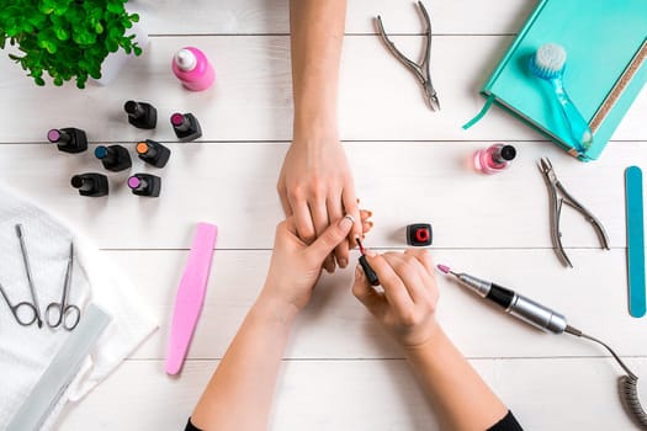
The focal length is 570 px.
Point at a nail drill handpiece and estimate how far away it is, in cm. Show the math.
Pixel: (514, 303)
Edge pixels: (439, 266), (566, 328)
Size in pixels = sqrt((566 - 439)^2 + (328 - 266)^2) = 141 px
Actual size ≈ 15.7 cm
Distance = focal length * actual size / size in pixels = 570 * 15.7 / 141 = 63.5 cm
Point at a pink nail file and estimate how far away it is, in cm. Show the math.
Pixel: (190, 296)
Edge pixels: (171, 373), (207, 223)
Size in pixels = sqrt((207 - 171)^2 + (373 - 223)^2) = 154 px
Actual size ≈ 17.7 cm
Distance = focal length * actual size / size in pixels = 570 * 17.7 / 154 = 65.5 cm
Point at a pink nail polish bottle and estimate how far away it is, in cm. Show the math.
Pixel: (494, 158)
Edge pixels: (475, 165), (515, 149)
Size in pixels = sqrt((515 - 475)^2 + (165 - 149)^2) = 43 px
Actual size ≈ 4.9 cm
Distance = focal length * actual size / size in pixels = 570 * 4.9 / 43 = 65.0 cm
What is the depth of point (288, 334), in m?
0.646
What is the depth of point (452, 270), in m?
0.662
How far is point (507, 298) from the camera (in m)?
0.640
